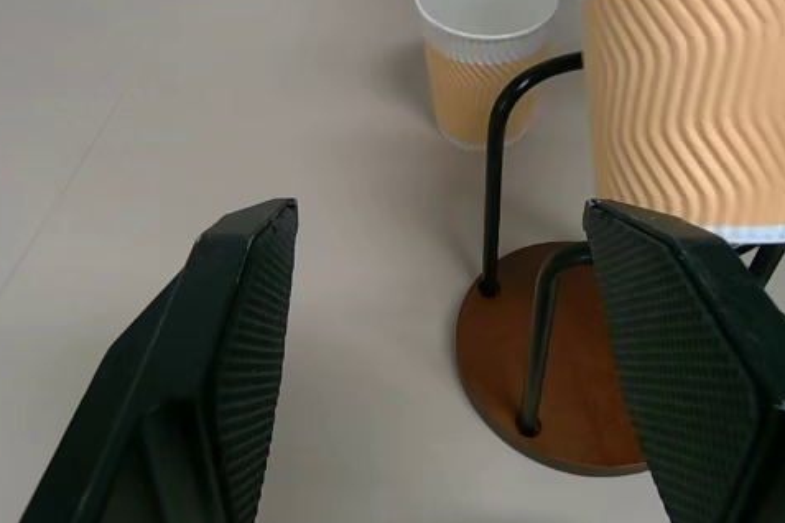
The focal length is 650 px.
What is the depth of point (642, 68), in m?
0.174
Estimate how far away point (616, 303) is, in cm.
9.5
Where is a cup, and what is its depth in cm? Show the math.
Position in the image: (486, 10)
Edge pixels: (429, 62), (546, 42)
Apparent size = sqrt((546 - 429)^2 + (62 - 42)^2) = 119 px
Actual size ≈ 6.0 cm
Depth = focal length * actual size / apparent size = 650 * 6.0 / 119 = 32.8 cm
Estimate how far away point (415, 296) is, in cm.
30.9
